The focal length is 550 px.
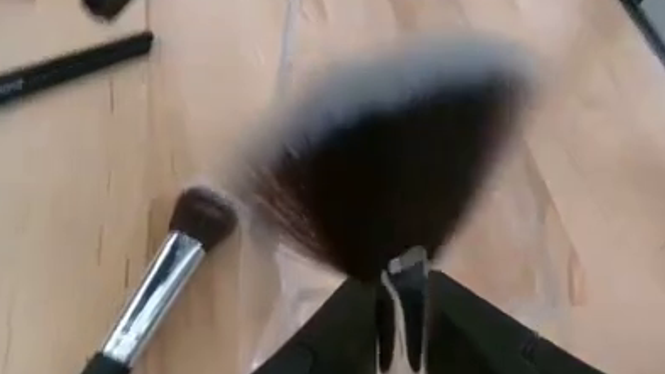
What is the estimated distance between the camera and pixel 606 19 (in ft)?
1.274

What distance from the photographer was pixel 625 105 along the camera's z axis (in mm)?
333

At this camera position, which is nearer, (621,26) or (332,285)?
(332,285)

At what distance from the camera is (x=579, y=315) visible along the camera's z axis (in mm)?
233

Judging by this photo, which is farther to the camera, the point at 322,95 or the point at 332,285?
the point at 322,95

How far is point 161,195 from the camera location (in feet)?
0.690

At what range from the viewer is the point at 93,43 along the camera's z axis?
24.3 cm

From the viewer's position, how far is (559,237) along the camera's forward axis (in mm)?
256

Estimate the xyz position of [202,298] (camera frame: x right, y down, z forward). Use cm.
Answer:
(-4.5, 3.9, 19.2)

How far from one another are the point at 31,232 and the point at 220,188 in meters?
0.068

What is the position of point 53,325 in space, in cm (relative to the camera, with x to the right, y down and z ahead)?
(-8.8, 4.4, 17.4)

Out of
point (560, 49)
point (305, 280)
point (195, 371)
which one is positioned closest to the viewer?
point (195, 371)

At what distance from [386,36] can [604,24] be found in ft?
0.607

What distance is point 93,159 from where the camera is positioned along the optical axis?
0.692 feet

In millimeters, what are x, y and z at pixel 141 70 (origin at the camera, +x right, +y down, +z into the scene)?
(-83, -51, 242)

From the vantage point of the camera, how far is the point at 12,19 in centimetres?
23.9

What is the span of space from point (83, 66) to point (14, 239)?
0.267 feet

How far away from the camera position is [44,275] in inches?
7.17

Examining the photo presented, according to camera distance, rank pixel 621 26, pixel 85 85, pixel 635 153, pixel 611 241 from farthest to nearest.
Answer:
pixel 621 26 > pixel 635 153 > pixel 611 241 > pixel 85 85

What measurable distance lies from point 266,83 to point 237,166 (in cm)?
5.1

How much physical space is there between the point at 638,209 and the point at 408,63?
0.144m

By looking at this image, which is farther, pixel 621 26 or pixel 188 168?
pixel 621 26

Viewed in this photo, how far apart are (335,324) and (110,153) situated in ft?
0.538
